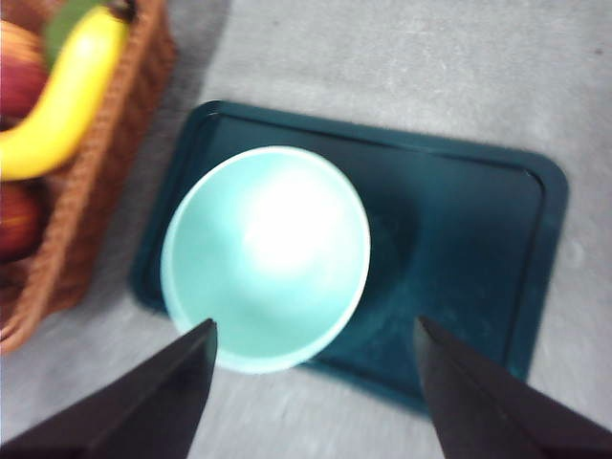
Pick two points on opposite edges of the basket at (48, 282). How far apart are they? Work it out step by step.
Physical size: about 25.0 cm
Edge pixels: (7, 351), (168, 23)
Size in the image = sqrt((168 - 7)^2 + (351 - 23)^2) = 365 px
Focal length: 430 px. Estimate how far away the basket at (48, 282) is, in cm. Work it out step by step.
Depth = focal length * physical size / size in the image = 430 * 25.0 / 365 = 29.5 cm
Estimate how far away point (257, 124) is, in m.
0.319
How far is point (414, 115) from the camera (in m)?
0.288
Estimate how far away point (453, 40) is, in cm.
29.2
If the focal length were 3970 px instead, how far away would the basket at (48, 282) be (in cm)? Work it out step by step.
Depth = focal length * physical size / size in the image = 3970 * 25.0 / 365 = 271.9 cm
